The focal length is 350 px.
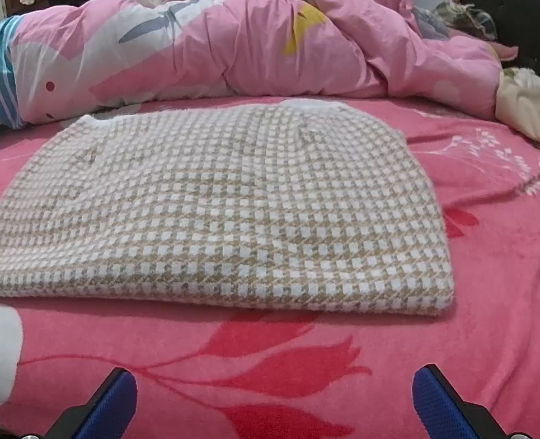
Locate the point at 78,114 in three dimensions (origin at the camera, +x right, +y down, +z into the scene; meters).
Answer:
(-0.391, -0.231, 0.611)

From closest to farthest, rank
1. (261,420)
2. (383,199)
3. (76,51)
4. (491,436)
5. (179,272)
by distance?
1. (491,436)
2. (261,420)
3. (179,272)
4. (383,199)
5. (76,51)

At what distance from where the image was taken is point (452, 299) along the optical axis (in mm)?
233

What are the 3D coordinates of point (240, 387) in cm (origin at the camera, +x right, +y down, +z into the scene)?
(-1.9, 10.3, 19.5)

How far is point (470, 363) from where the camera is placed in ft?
0.623

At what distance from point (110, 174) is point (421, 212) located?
0.955 ft

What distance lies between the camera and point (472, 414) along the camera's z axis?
0.218 feet

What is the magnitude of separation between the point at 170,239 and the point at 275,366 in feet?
0.377

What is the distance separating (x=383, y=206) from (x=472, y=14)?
3.762ft

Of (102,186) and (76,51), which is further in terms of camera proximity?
(76,51)

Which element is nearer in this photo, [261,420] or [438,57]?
[261,420]

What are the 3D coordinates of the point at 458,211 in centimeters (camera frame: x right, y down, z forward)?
(19.5, -1.4, 32.3)

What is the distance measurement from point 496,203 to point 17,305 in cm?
50.9

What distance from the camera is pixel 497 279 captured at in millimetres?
245

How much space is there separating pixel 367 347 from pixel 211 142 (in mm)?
231

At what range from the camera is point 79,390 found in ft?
0.639

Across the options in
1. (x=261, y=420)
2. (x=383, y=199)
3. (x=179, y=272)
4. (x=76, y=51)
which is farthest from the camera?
(x=76, y=51)

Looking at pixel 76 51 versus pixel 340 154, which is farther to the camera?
pixel 76 51

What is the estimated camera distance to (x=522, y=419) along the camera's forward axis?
0.156 meters

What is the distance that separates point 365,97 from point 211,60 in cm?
27.8

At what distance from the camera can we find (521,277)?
0.242 metres

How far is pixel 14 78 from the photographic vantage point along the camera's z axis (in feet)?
1.713

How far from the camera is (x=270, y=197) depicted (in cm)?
28.4
